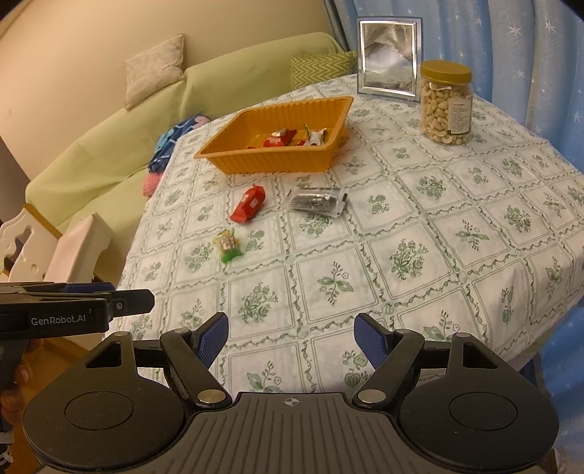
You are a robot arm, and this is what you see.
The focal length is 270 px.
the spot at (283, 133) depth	507 mm.
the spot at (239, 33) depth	1332 mm.
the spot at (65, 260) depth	583 mm.
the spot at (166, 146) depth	1267 mm.
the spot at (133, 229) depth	1277 mm.
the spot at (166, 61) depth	1242 mm.
